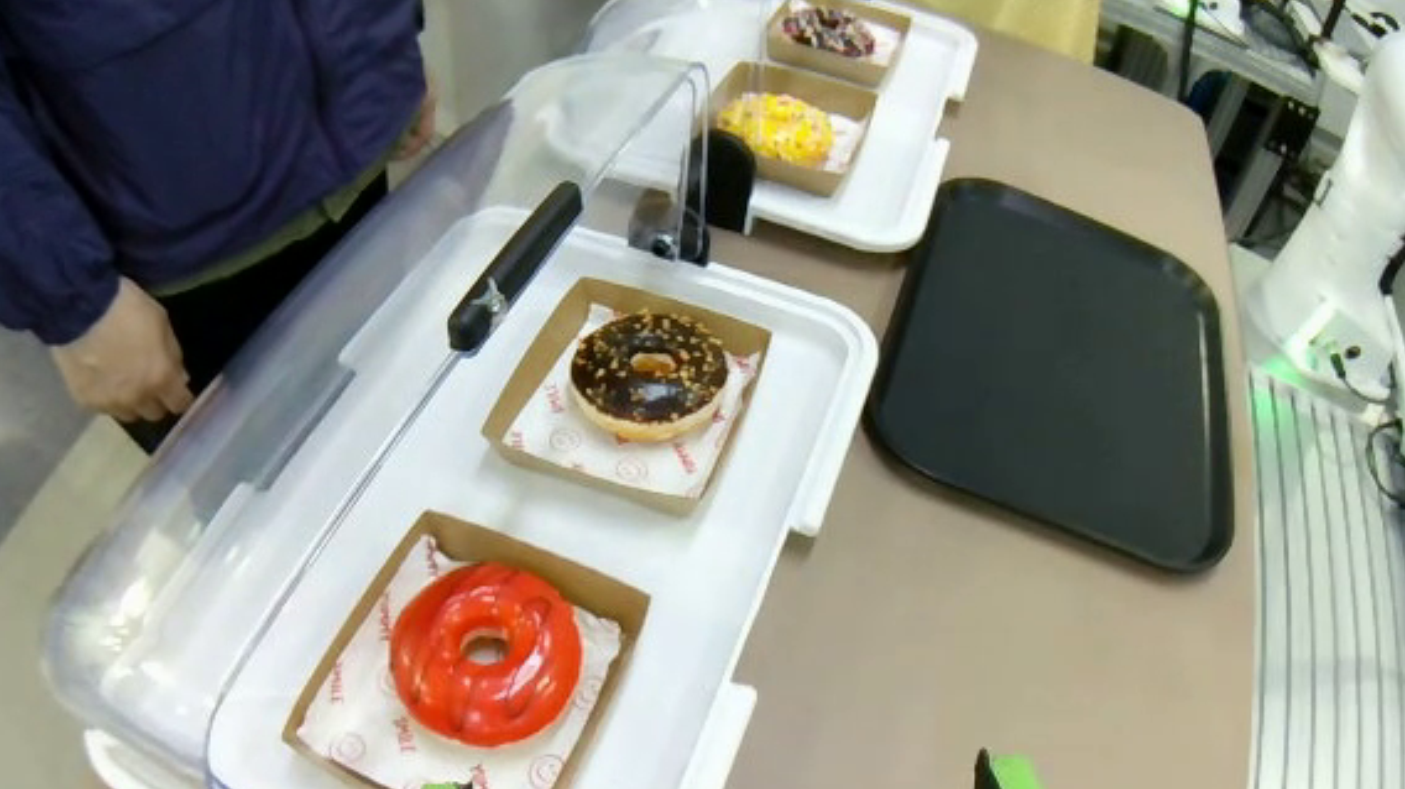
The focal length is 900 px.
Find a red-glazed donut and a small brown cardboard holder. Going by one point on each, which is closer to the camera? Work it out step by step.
Red-glazed donut: at (473, 703), depth ≈ 39.5 cm
Small brown cardboard holder: at (463, 542), depth ≈ 45.5 cm
Comparison: 39.5 < 45.5
Closer to the camera: red-glazed donut
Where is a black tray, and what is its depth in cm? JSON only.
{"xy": [1050, 372], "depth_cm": 58.9}
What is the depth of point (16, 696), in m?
1.26
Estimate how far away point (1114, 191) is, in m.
0.74
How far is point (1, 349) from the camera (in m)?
1.68
